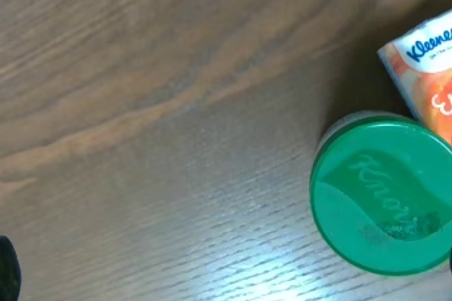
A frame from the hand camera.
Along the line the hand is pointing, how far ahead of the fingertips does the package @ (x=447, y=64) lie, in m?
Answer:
0.135 m
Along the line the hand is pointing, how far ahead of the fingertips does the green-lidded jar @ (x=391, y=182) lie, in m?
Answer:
0.076 m
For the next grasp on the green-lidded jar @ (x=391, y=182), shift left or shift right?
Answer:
Right
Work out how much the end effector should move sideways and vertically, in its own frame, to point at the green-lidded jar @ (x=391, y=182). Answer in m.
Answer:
Right by 0.068 m, then down by 0.029 m
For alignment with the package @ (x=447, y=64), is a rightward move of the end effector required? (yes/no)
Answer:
Yes
